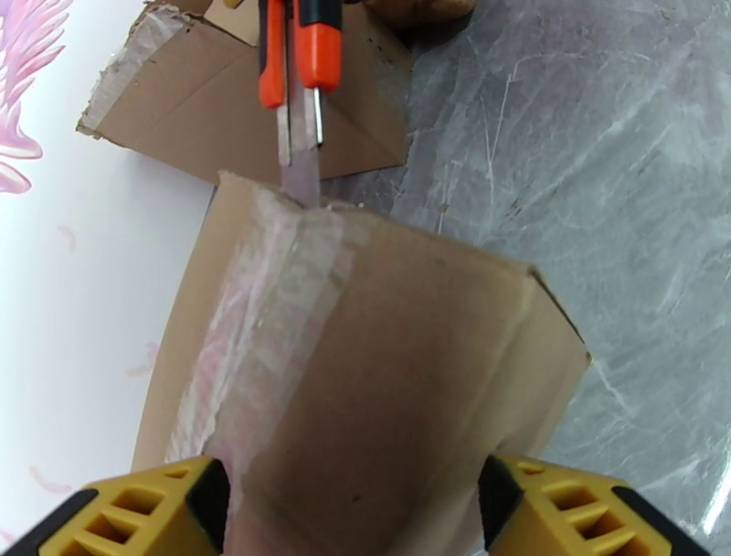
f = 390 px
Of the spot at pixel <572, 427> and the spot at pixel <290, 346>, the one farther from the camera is the spot at pixel <572, 427>.
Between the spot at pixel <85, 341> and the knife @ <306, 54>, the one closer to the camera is the knife @ <306, 54>.
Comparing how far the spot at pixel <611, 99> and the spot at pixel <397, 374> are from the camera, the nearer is the spot at pixel <397, 374>.
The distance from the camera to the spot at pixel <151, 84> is 8 inches.
